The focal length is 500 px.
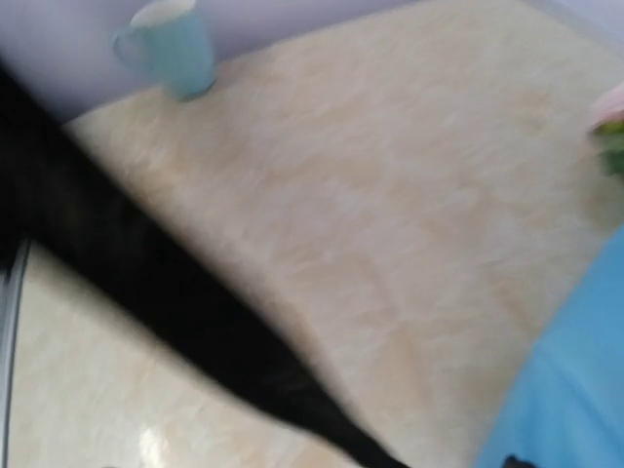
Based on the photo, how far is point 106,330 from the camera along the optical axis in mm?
373

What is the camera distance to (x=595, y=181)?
381mm

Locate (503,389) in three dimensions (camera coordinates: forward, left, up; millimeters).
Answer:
(282, -119, -94)

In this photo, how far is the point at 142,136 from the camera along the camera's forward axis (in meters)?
0.564

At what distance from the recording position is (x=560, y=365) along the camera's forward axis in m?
0.226

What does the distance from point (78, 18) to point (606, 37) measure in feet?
2.269

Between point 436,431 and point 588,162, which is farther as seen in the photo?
point 588,162

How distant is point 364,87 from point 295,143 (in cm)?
11.8

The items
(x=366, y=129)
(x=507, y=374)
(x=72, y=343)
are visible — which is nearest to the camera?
(x=507, y=374)

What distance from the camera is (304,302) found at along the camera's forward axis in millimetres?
356

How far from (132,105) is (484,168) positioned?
1.478 feet

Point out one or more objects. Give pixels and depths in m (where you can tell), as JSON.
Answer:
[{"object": "pale blue mug", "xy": [171, 44], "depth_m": 0.535}, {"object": "black ribbon band", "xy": [185, 322]}]

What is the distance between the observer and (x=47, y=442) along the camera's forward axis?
0.312 meters

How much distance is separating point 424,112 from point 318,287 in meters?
0.233

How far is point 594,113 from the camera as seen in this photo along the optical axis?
0.442 m

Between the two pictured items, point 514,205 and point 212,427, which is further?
point 514,205

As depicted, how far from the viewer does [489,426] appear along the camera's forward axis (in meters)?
0.268

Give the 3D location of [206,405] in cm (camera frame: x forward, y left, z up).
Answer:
(31.3, 6.6, -11.2)
